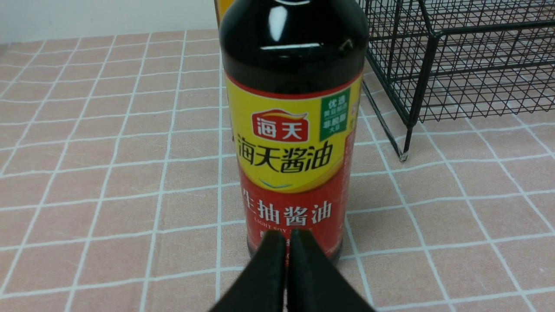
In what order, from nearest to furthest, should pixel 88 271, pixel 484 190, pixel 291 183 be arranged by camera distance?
pixel 291 183 → pixel 88 271 → pixel 484 190

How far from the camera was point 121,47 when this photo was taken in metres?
0.517

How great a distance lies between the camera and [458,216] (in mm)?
303

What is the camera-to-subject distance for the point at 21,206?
1.033 ft

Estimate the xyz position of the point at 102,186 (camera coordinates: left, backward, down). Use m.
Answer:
(0.149, -0.331, 0.022)

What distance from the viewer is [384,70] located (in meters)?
0.428

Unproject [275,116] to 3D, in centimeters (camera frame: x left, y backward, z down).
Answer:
(0.2, -16.3, -1.9)

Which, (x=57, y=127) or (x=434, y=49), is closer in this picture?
(x=434, y=49)

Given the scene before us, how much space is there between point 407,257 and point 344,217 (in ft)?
0.241

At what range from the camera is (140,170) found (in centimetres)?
34.5

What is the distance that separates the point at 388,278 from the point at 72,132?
12.60 inches

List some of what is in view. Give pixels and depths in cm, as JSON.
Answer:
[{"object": "soy-sauce bottle", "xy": [292, 129], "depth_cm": 16.7}]

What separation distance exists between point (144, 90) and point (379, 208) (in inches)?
11.36

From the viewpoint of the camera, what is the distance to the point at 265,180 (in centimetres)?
19.3

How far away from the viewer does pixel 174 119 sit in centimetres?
39.9

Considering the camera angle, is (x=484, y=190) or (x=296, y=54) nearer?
(x=296, y=54)

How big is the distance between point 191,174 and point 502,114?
1.025 ft

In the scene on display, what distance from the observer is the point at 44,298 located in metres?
0.256
